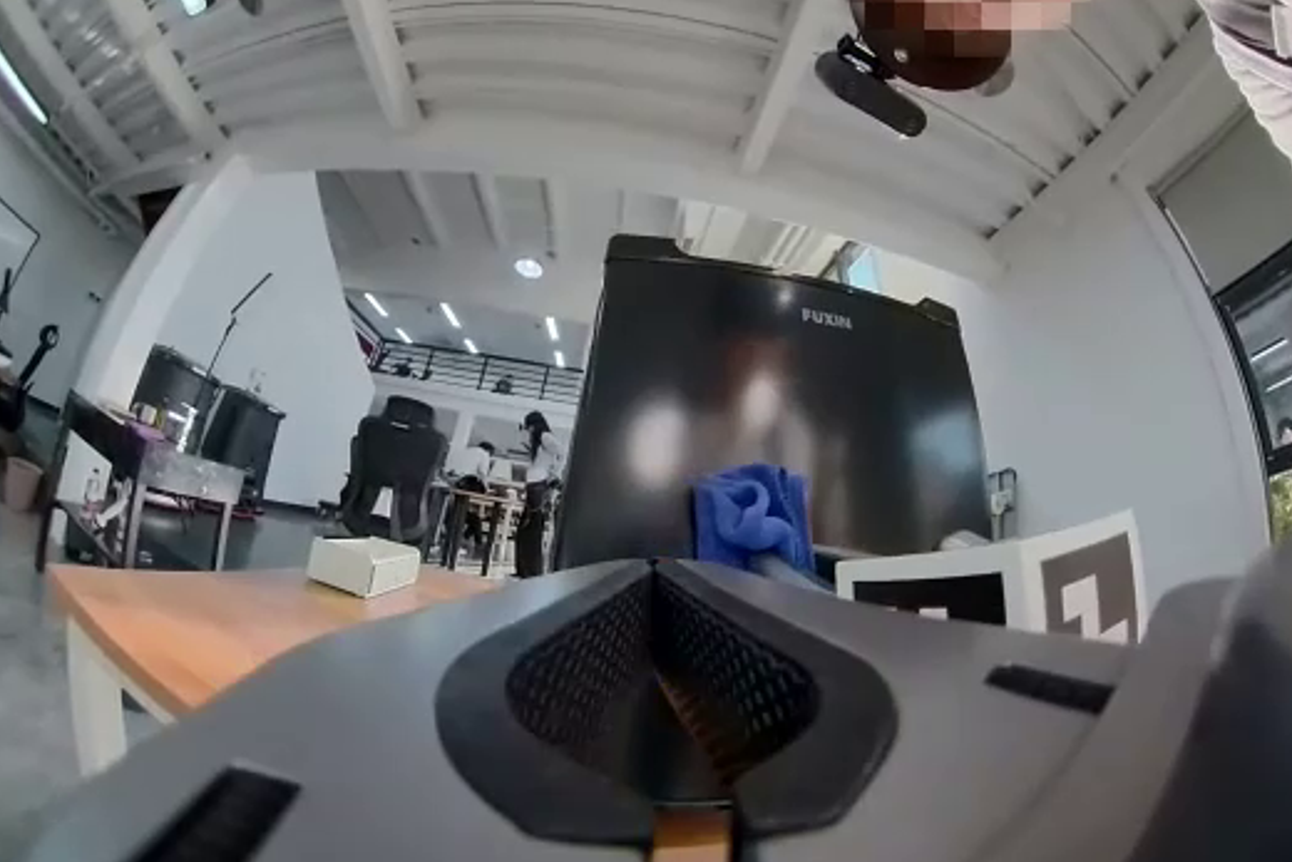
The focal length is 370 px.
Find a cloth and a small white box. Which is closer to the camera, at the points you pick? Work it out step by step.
Cloth: pixel (756, 517), depth ≈ 21.7 cm
Small white box: pixel (361, 562), depth ≈ 56.4 cm
Compare the depths: 21.7 < 56.4
Answer: cloth
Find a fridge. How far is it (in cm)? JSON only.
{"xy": [766, 418], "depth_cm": 29.1}
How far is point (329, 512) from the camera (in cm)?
367.4
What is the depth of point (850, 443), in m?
0.290
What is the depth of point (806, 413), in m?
0.295
